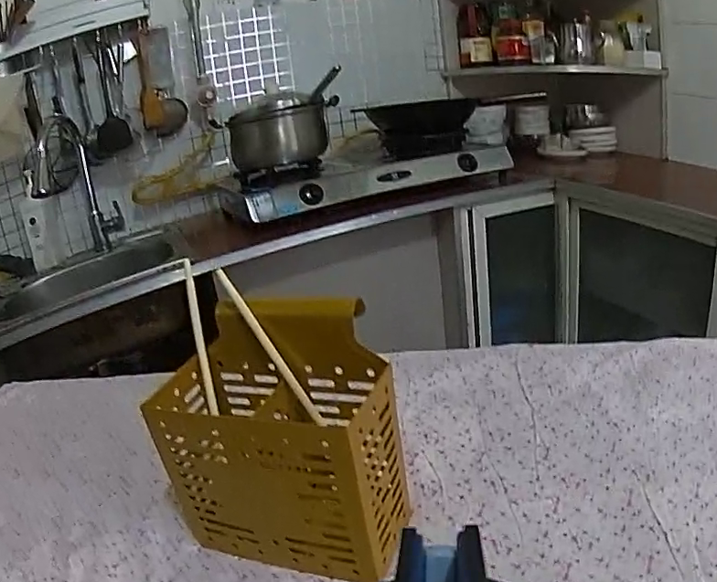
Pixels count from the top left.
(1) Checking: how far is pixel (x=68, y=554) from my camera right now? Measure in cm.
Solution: 39.6 cm.
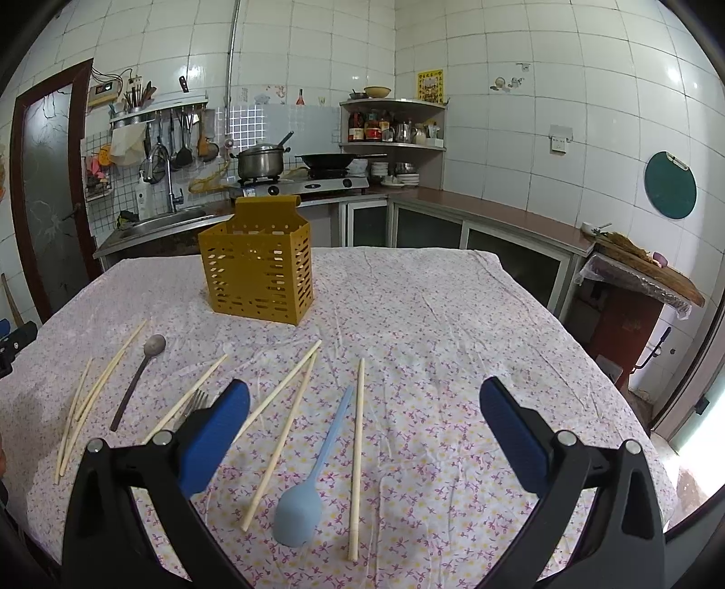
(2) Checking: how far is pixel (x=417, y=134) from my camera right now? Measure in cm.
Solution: 166.0 cm.
